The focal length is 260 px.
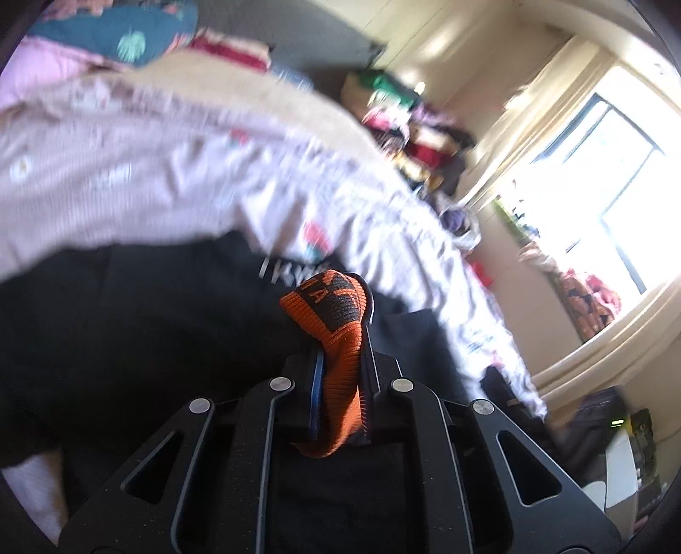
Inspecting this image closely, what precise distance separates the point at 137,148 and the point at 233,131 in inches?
7.89

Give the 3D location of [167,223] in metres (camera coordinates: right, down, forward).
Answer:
(-0.177, -0.049, 0.223)

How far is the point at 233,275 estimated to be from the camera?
22.6 centimetres

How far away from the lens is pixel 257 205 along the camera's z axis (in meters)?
0.327

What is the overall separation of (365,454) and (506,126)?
85.23 inches

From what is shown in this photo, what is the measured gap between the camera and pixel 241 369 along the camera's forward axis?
0.173 metres

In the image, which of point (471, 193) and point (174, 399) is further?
point (471, 193)

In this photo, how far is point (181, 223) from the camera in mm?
235

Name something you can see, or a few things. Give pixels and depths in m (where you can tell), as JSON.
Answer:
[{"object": "black garment", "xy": [128, 324], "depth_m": 0.134}, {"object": "bright window", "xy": [617, 179]}]

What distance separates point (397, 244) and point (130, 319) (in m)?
0.473

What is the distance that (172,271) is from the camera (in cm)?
18.8

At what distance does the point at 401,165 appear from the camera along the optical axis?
1.594 m

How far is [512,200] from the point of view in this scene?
178.3cm

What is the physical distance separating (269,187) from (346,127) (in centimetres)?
91.9

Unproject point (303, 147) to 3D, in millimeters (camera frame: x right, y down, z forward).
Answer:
(-81, -275, 534)

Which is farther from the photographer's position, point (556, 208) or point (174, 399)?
point (556, 208)

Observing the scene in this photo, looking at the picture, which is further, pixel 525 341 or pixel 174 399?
pixel 525 341

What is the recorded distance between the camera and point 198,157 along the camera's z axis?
0.311 m
